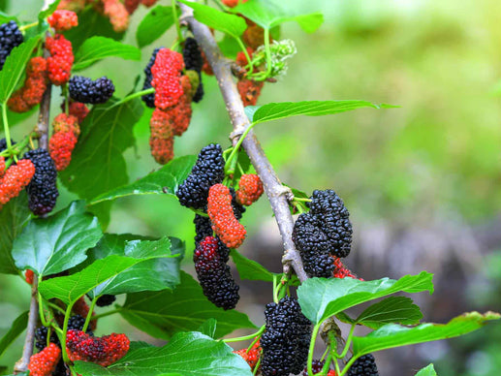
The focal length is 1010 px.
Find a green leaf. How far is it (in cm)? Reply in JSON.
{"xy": [179, 362], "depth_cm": 34.8}
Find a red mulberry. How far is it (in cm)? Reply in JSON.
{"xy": [96, 347], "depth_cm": 36.9}
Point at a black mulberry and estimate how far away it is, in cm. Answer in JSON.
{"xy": [215, 274], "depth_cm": 37.8}
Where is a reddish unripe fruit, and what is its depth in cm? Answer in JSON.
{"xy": [44, 369], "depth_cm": 38.0}
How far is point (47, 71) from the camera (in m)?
0.429
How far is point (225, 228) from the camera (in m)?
0.367
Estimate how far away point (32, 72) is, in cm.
42.6
